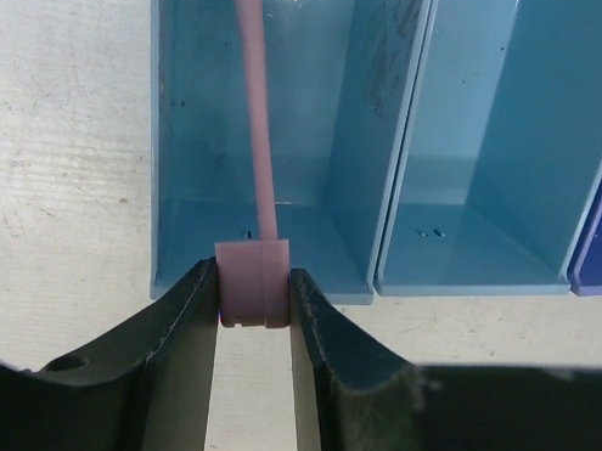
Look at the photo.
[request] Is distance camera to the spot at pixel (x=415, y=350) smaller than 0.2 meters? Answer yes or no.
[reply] No.
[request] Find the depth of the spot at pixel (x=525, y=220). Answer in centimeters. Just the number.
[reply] 20.1
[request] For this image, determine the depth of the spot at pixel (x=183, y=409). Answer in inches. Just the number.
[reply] 3.5
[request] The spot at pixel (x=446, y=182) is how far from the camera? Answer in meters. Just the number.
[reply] 0.235
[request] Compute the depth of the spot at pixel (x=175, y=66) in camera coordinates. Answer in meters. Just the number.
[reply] 0.186
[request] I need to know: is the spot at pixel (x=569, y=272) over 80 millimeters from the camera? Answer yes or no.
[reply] Yes.
